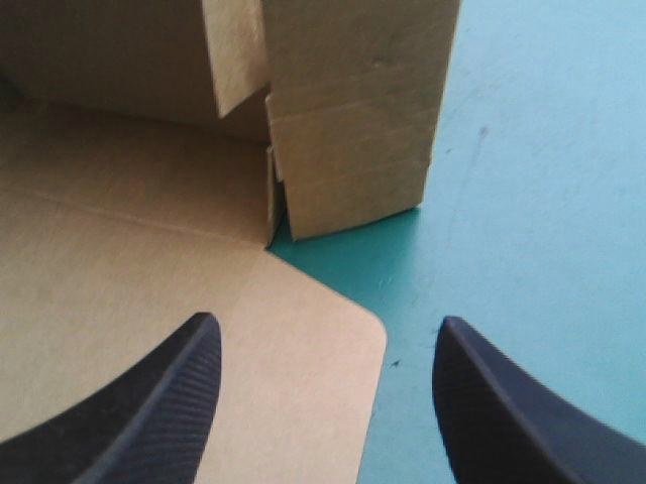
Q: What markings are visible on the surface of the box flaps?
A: The flaps are covered with small, pale flecks.
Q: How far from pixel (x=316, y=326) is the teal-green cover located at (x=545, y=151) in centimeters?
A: 23.2 cm
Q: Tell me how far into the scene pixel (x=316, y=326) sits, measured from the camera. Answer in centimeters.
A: 31.5 cm
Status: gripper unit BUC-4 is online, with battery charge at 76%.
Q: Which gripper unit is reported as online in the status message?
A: The gripper unit reported as online is BUC-4.
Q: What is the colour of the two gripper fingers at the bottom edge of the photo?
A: Black or dark grey
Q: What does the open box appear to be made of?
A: Cardboard
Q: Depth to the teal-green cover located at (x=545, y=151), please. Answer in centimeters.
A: 39.6 cm
